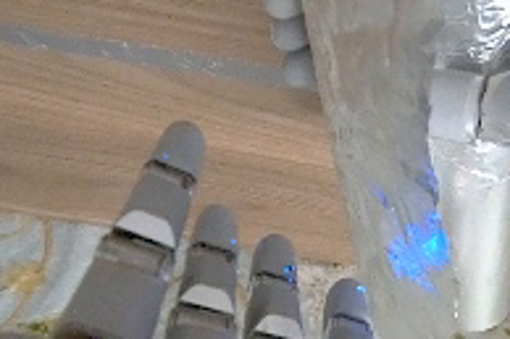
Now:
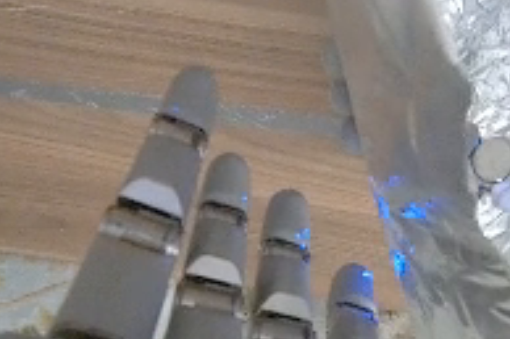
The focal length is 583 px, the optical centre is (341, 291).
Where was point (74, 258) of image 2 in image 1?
[23, 213]
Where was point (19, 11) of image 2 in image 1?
out of view
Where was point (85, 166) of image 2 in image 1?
[33, 110]
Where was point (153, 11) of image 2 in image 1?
out of view
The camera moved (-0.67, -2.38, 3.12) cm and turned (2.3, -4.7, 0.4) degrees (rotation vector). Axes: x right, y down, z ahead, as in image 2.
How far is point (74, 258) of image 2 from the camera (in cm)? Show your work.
In image 1: (23, 213)
Lens distortion: small, but non-square pixels can throw off triangulation
Depth ≈ 62.6 cm
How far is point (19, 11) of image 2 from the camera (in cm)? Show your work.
In image 1: out of view, so can't triangulate
Depth ≈ 35.6 cm
